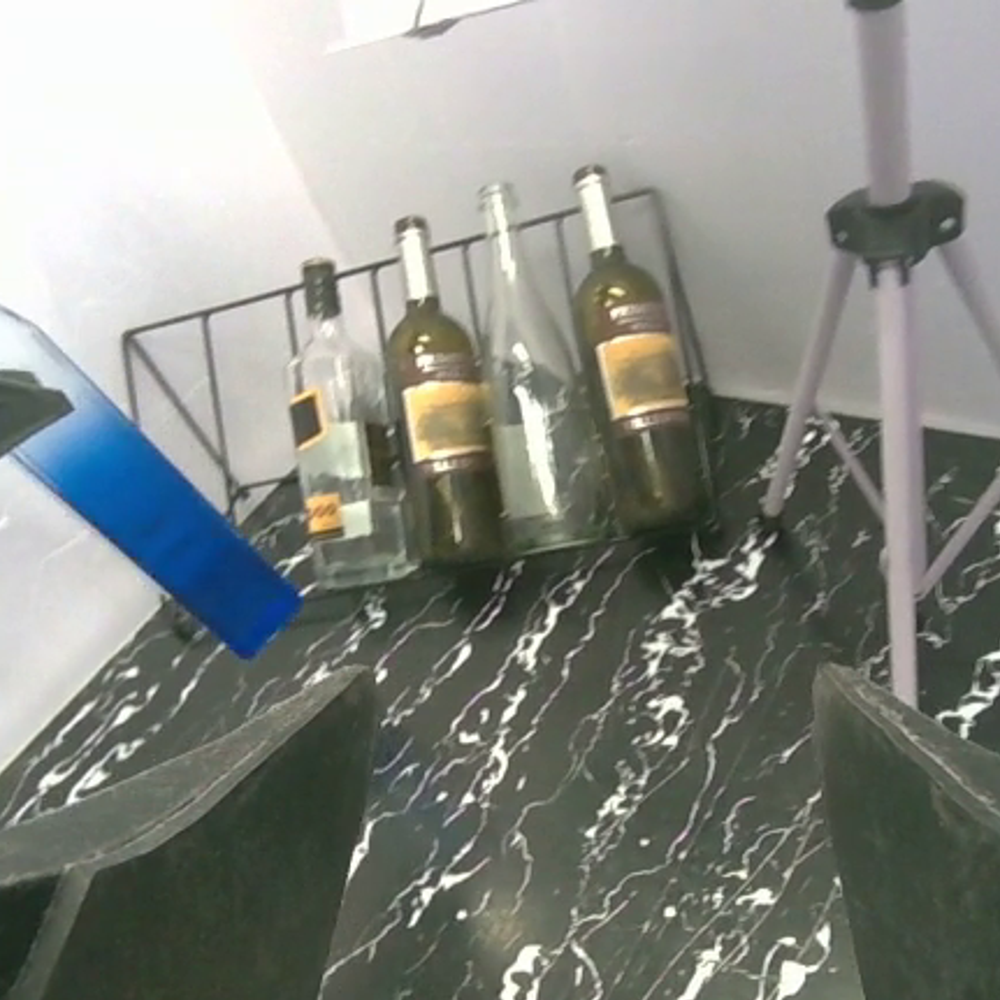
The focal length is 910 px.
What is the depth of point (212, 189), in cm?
87.6
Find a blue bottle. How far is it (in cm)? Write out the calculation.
Position in the image: (93, 458)
Opposite edges: (41, 482), (114, 407)
Apparent size = √((114 - 41)² + (482 - 407)²) = 105 px
Actual size ≈ 6.0 cm
Distance from the camera = focal length × actual size / apparent size = 910 × 6.0 / 105 = 52.0 cm
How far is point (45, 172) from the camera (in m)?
0.756
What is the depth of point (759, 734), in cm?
60.6
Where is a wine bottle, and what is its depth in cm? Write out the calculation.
Position in the image: (629, 349)
Opposite edges: (592, 169), (667, 525)
Apparent size = √((667 - 592)² + (525 - 169)²) = 364 px
Actual size ≈ 28.7 cm
Distance from the camera = focal length × actual size / apparent size = 910 × 28.7 / 364 = 71.8 cm
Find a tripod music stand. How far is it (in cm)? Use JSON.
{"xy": [887, 226], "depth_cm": 41.0}
